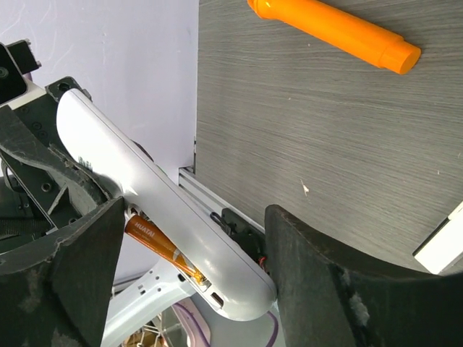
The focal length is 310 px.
With the gripper as reference, the orange battery seen at [142, 230] sits to the left.
Measured from the fingertips, the orange marker seen at [357, 36] is 26.8 centimeters away.
